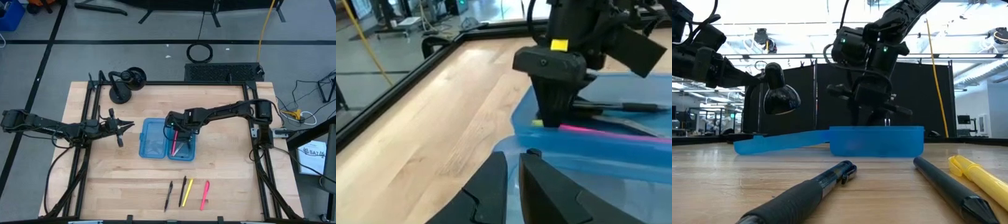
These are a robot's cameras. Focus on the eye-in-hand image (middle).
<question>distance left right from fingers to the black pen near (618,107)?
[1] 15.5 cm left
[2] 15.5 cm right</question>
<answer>2</answer>
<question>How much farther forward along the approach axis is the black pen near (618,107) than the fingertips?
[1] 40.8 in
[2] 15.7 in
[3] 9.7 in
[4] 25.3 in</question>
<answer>3</answer>
